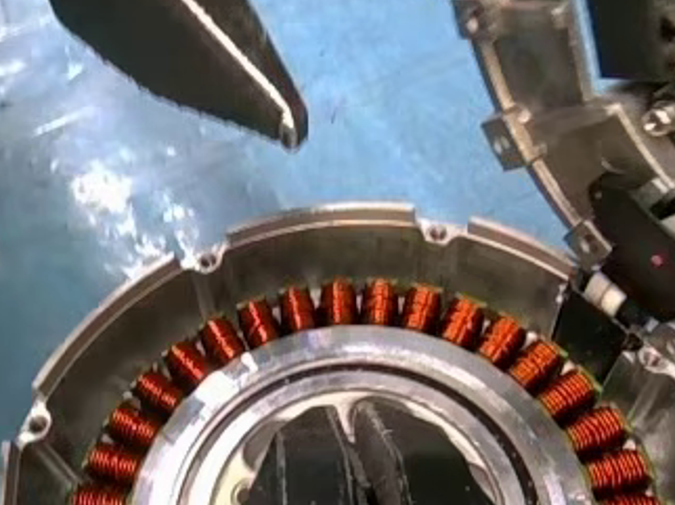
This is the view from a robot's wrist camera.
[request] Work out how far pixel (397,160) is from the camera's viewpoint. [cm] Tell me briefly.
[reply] Estimated at 16.6 centimetres.
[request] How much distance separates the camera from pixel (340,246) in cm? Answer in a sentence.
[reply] It's about 12.6 centimetres away.
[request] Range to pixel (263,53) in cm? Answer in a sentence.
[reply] I'd estimate 10.2 centimetres.
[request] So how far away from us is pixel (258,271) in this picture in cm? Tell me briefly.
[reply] Approximately 12.7 centimetres.
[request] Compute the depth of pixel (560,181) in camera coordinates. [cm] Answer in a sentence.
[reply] The camera is 10.9 centimetres from pixel (560,181).
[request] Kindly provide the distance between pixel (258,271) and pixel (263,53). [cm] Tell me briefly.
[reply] Around 3.7 centimetres, point to point.
